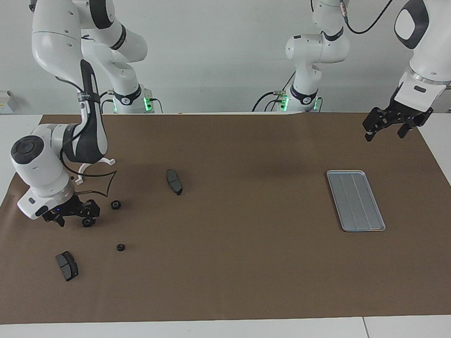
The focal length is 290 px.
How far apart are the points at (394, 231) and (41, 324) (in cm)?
108.2
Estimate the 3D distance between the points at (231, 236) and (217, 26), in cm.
118.8
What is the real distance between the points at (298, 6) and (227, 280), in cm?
140.0
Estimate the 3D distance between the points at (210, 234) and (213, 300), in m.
0.196
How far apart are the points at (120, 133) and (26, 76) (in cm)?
106.2
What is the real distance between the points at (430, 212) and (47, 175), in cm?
117.0
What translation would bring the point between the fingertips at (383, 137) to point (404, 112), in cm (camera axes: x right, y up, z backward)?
-1.9, 4.3, 11.6
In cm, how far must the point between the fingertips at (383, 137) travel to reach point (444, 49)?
27.8
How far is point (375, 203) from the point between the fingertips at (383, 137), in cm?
32.9
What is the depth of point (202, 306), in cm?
79.7
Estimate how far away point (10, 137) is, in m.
1.143
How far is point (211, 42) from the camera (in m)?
1.642
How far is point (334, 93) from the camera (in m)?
2.000
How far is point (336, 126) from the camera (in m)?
1.207
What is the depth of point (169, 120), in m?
1.224
